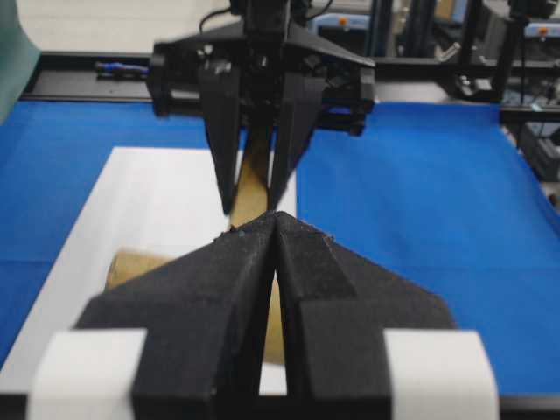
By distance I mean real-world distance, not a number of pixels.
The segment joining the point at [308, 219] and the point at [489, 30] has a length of 2.28 metres.
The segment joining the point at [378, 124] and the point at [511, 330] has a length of 0.70 metres.
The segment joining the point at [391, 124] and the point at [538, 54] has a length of 2.39 metres.
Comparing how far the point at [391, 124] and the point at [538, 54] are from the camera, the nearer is the point at [391, 124].
